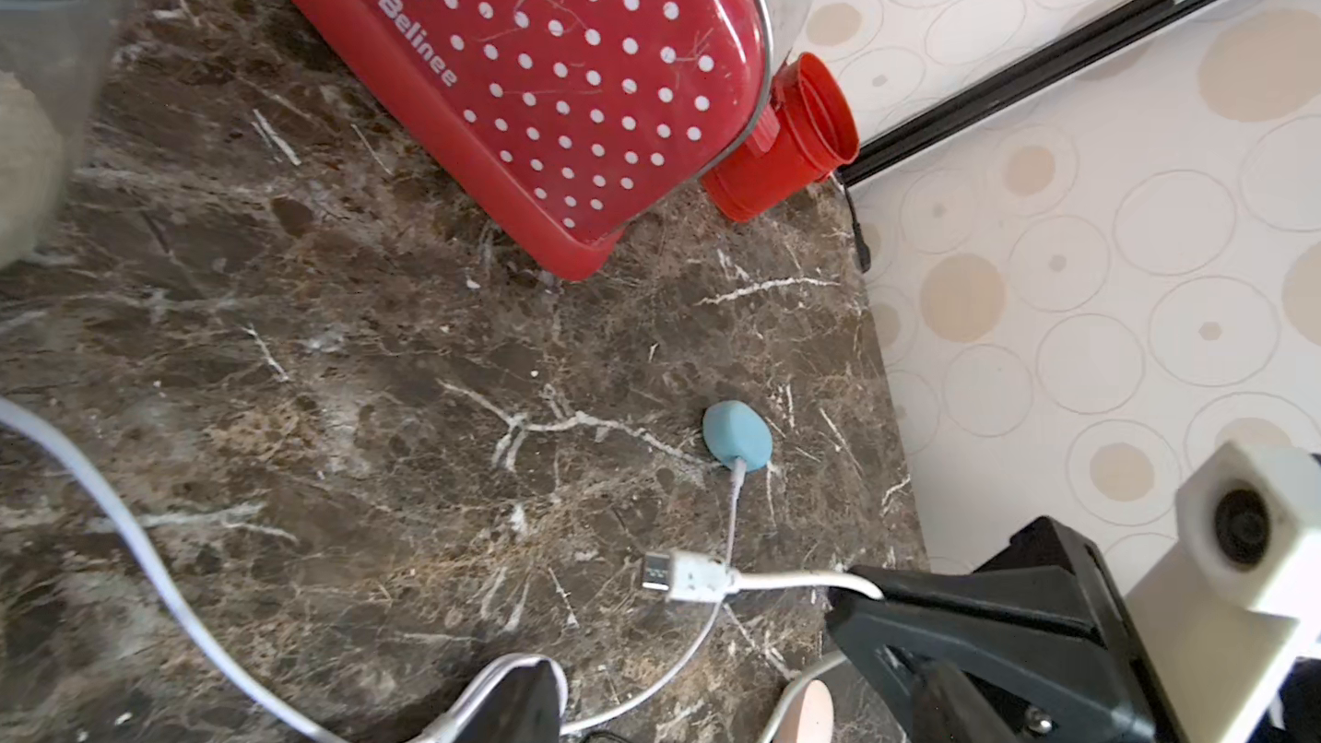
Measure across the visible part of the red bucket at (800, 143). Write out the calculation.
True size: about 15.0 cm
Opposite edges: (704, 187), (843, 97)
Size in pixels = sqrt((843 - 704)^2 + (187 - 97)^2) = 166 px
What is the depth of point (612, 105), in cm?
29.1
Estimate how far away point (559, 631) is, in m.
0.325
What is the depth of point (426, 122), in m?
0.313
